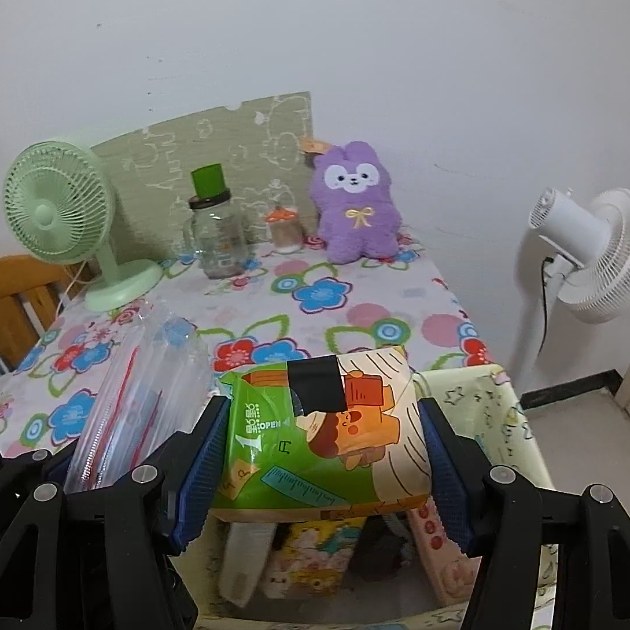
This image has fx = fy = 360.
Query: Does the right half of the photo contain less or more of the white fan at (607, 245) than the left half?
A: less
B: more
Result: B
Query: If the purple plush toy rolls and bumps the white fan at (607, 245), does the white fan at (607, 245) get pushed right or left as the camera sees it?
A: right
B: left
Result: A
